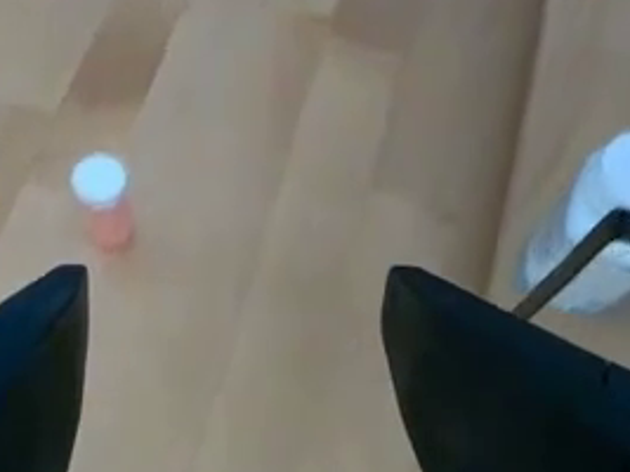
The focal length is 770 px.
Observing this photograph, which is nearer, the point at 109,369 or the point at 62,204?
the point at 109,369

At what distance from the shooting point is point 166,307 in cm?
39.6

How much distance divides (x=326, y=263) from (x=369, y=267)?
0.02 m

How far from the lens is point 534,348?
0.09 meters

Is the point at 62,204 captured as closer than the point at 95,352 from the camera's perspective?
No

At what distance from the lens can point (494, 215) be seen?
0.45 metres

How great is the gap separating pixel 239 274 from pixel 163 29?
0.578 feet

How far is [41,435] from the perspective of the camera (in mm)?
85

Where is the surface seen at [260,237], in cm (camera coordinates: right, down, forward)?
(-3.1, 0.0, 42.1)

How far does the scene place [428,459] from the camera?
9.9cm

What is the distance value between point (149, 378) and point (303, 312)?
0.09 meters

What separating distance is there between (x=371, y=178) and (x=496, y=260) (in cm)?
9.1

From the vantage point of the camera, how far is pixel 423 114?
0.47 metres

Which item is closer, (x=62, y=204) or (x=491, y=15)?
(x=62, y=204)

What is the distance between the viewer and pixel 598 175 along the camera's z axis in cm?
31.2

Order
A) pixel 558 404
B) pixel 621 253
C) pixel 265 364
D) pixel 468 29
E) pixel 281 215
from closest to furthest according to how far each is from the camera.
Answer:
pixel 558 404
pixel 621 253
pixel 265 364
pixel 281 215
pixel 468 29

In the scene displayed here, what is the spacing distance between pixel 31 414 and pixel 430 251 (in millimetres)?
361

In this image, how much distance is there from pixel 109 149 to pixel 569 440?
39.3 cm

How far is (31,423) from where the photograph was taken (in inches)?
3.20

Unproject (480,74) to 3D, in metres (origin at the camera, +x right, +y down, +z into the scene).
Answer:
(0.098, -0.100, 0.489)

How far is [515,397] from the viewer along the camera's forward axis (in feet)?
0.26

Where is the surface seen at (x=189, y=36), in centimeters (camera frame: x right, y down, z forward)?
(-8.0, -12.8, 47.7)

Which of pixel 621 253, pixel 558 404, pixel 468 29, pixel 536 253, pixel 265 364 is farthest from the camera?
pixel 468 29
